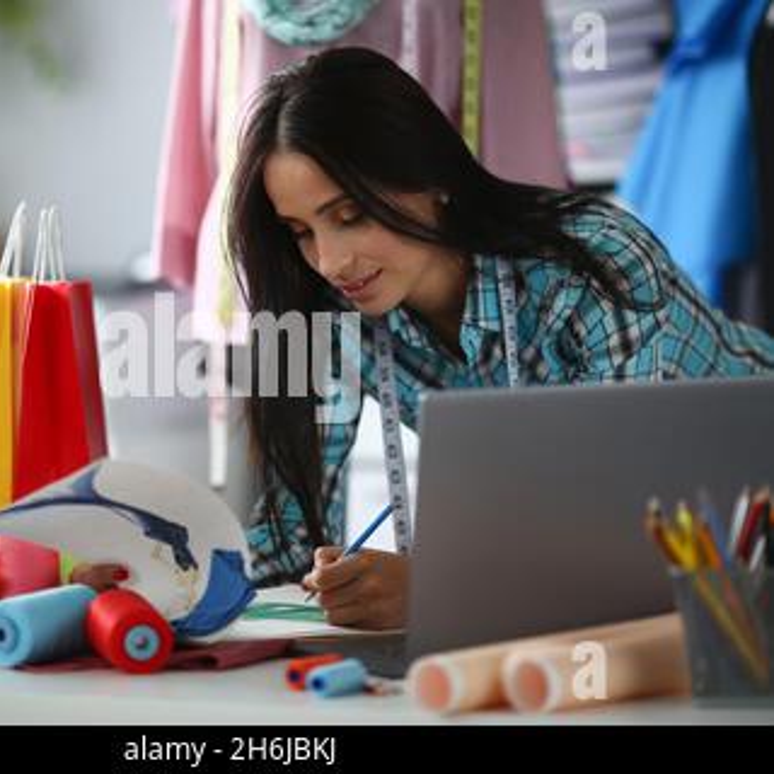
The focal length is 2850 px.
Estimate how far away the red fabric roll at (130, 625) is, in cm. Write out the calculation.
Endpoints: (86, 632), (174, 632)
Actual size ≈ 7.8 cm
Size in pixels = 174 - 86 = 88 px
Distance from the camera = focal length × actual size / size in pixels = 2850 × 7.8 / 88 = 252.6 cm
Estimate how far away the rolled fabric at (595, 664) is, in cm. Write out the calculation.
Endpoints: (500, 678), (685, 653)
Actual size ≈ 15.6 cm
Size in pixels = √((685 - 500)² + (678 - 653)²) = 187 px
Distance from the camera = focal length × actual size / size in pixels = 2850 × 15.6 / 187 = 237.8 cm
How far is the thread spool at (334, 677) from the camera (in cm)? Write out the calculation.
Endpoints: (305, 685), (368, 673)
Actual size ≈ 5.4 cm
Size in pixels = √((368 - 305)² + (685 - 673)²) = 64 px
Distance from the camera = focal length × actual size / size in pixels = 2850 × 5.4 / 64 = 240.5 cm
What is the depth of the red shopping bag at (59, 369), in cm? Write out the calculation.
Endpoints: (52, 208), (34, 490)
Actual size ≈ 27.9 cm
Size in pixels = √((52 - 34)² + (490 - 208)²) = 283 px
Distance from the camera = focal length × actual size / size in pixels = 2850 × 27.9 / 283 = 281.0 cm
